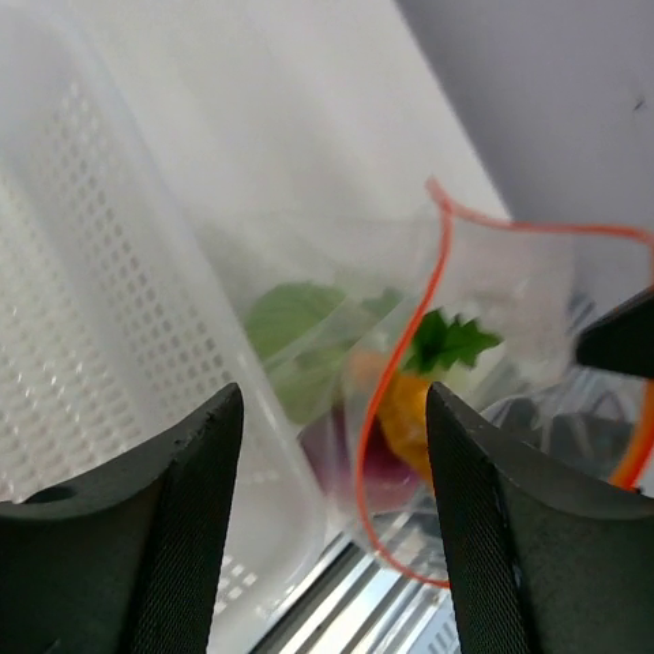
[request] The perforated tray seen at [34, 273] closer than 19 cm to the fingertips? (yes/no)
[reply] No.
